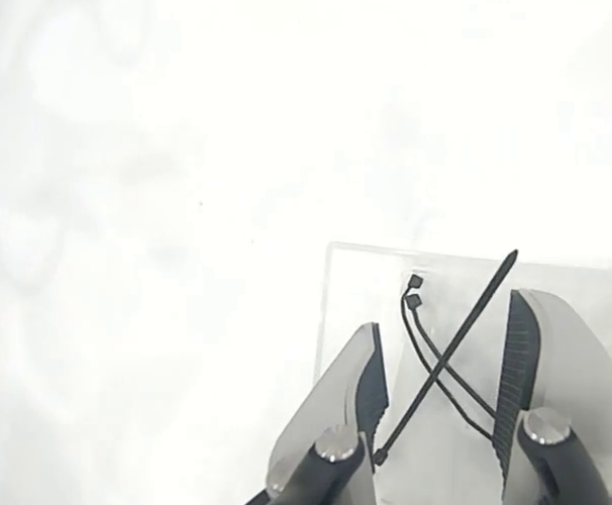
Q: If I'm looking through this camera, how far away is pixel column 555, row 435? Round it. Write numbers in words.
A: Three inches
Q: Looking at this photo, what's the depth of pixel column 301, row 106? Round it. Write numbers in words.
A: Eight inches
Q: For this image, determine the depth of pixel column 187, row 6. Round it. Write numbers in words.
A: Nine inches
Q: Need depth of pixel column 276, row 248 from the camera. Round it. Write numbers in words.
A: Eight inches
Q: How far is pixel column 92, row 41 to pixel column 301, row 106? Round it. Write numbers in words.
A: Five inches
